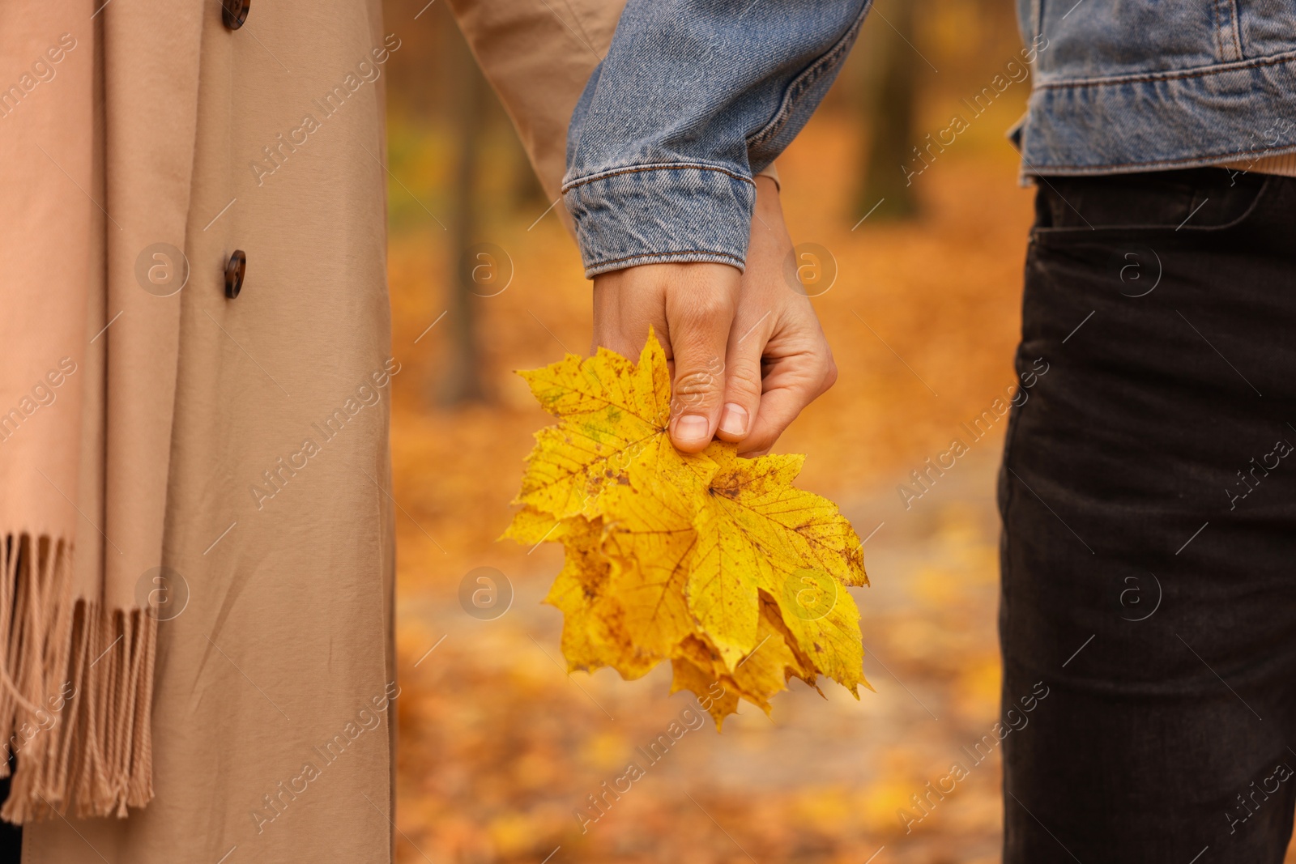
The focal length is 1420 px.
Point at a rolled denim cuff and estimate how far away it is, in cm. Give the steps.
Position in the image: (661, 215)
Edge pixels: (573, 218), (751, 213)
Apparent size = √((751 - 573)² + (218 - 213)²) = 178 px
Physical size ≈ 10.0 cm
Distance from the camera = focal length × physical size / apparent size = 1420 × 10.0 / 178 = 79.8 cm
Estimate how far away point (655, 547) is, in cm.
76.8
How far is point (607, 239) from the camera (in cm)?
81.1
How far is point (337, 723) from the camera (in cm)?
77.5
